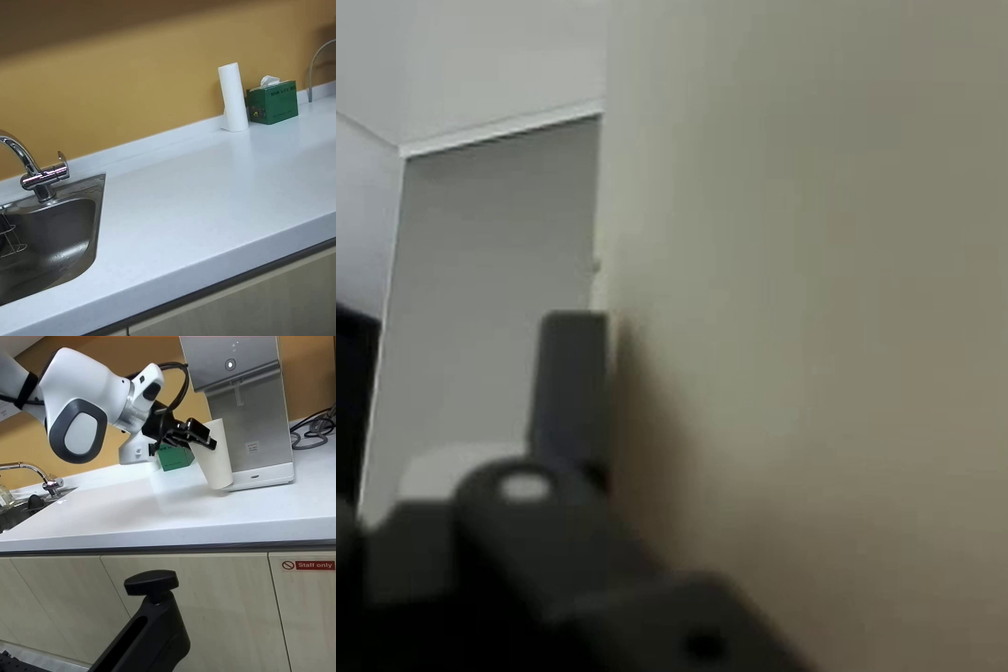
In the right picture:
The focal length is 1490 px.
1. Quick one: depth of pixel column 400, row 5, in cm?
The camera is 30.7 cm from pixel column 400, row 5.
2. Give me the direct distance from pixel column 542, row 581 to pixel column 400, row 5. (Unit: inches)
Looks like 8.7 in.
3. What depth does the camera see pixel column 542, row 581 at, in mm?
109 mm.
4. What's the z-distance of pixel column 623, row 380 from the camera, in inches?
6.3 in from the camera.
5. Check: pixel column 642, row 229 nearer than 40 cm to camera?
Yep.
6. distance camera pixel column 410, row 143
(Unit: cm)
That's 36.9 cm.
